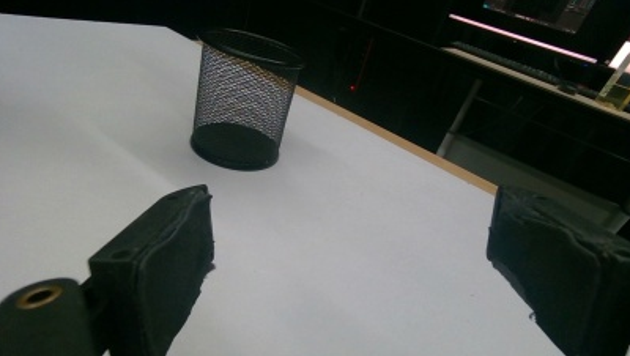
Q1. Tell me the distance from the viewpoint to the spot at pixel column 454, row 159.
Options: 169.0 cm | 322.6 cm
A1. 169.0 cm

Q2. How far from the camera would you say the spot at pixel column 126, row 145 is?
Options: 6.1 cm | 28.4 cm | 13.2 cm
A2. 28.4 cm

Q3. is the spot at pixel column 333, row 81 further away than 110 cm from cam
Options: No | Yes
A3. Yes

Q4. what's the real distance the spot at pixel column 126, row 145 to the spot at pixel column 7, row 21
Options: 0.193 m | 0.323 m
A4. 0.323 m

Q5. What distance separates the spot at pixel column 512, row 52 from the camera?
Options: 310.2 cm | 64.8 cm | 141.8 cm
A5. 141.8 cm

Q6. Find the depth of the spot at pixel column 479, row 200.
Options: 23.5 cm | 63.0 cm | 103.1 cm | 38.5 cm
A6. 38.5 cm

